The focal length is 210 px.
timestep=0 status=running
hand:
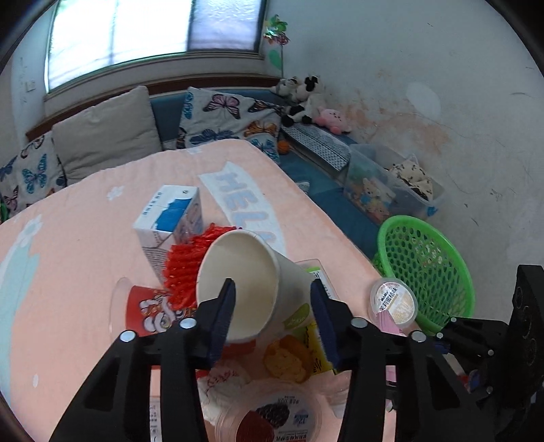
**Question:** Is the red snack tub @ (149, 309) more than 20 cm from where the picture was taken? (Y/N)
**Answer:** N

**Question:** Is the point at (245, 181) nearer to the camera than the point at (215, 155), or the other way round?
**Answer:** the point at (245, 181)

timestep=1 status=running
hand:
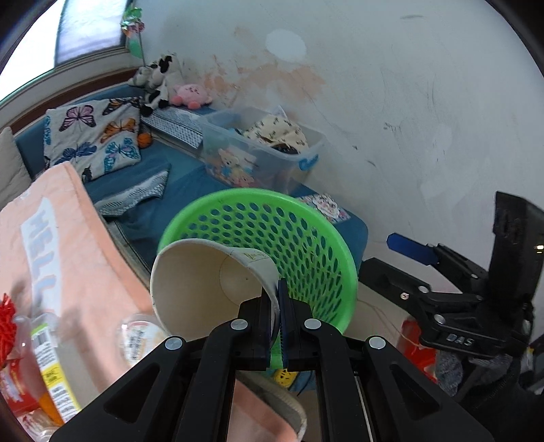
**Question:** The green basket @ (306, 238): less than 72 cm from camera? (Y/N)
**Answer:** Y

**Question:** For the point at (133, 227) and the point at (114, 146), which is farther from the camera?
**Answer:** the point at (114, 146)

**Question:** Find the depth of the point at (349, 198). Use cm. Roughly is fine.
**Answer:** 87 cm

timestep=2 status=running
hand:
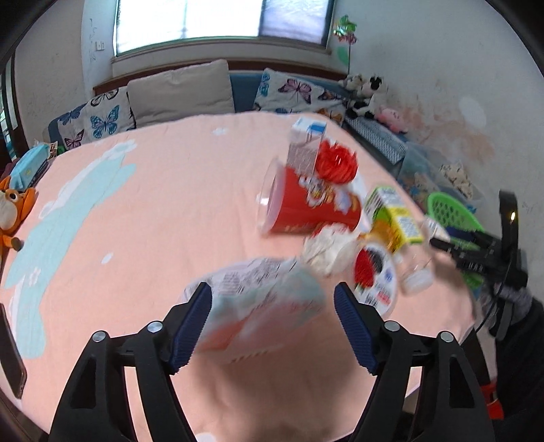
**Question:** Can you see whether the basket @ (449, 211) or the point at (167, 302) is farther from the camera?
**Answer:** the basket @ (449, 211)

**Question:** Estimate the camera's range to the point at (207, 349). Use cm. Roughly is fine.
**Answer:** 14 cm

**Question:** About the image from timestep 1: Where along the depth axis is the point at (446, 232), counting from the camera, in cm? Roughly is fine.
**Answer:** 67 cm

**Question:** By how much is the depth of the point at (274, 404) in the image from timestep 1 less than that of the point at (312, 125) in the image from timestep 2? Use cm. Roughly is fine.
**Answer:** 10 cm

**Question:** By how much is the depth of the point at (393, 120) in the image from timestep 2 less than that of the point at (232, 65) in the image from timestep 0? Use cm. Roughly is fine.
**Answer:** 43 cm

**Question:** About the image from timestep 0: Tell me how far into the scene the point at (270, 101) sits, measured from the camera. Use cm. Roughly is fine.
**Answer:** 117 cm

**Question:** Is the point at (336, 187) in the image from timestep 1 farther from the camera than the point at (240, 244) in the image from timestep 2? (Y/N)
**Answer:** Y

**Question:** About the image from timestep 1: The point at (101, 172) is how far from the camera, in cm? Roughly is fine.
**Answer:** 71 cm

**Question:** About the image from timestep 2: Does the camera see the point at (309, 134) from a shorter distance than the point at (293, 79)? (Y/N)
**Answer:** Y

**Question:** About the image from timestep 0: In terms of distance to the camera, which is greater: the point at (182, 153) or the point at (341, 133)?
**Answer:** the point at (341, 133)

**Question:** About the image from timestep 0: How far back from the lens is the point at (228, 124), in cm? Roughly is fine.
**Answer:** 101 cm

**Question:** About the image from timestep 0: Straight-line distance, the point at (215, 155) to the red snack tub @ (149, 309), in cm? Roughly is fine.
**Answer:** 41 cm

